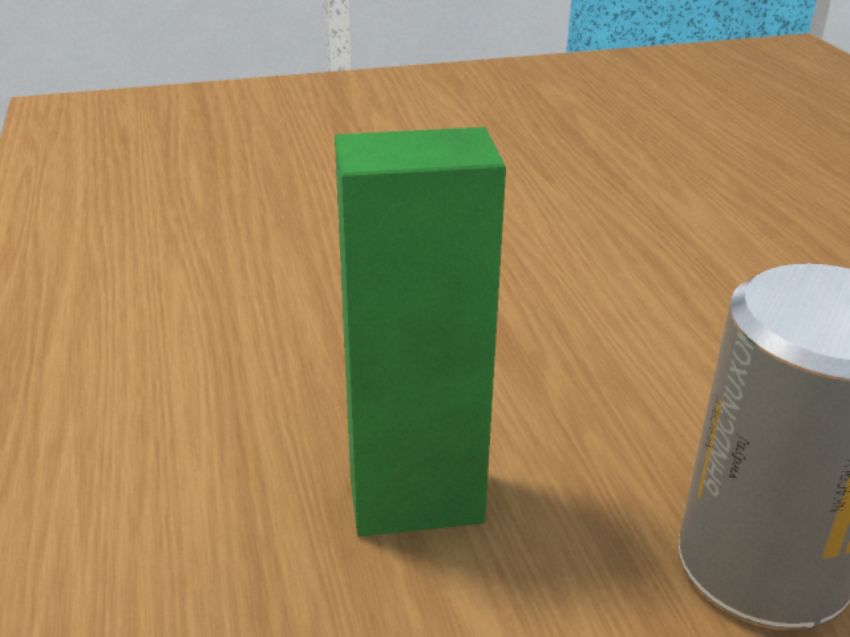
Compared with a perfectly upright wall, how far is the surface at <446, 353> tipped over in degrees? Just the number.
0
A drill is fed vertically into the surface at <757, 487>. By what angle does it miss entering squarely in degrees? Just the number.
90
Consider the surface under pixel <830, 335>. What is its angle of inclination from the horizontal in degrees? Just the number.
0
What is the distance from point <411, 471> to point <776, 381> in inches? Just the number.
6
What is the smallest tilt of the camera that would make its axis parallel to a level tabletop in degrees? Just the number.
34
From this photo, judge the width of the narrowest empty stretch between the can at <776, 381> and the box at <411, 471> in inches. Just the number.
3
